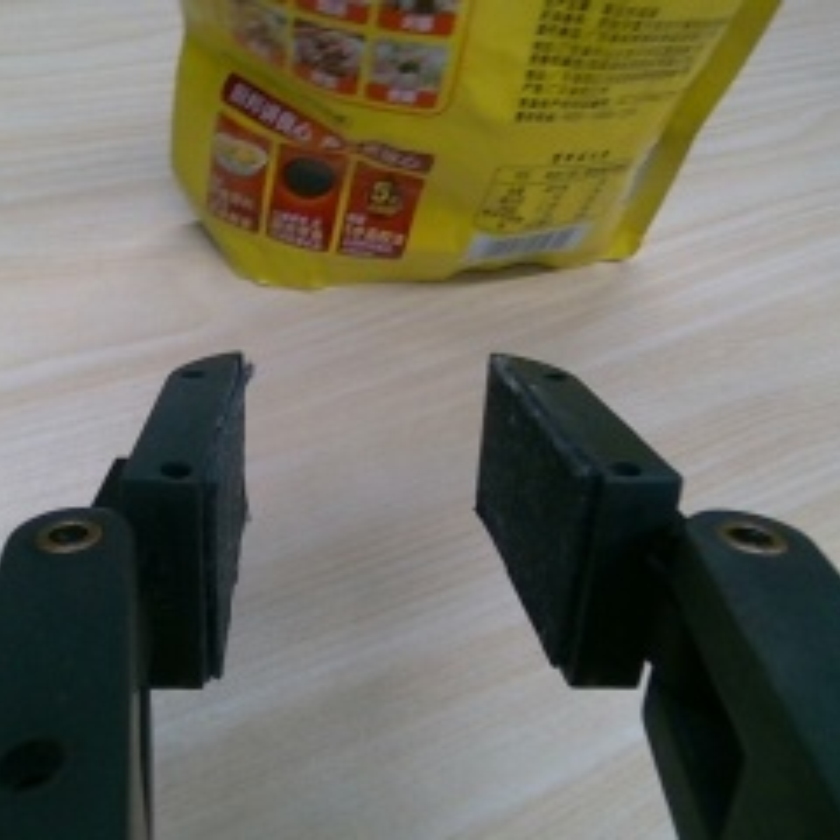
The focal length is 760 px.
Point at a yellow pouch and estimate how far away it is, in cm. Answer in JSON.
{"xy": [421, 138], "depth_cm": 16.2}
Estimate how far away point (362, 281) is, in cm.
20.3
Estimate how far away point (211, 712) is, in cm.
13.6
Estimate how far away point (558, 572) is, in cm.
8.6
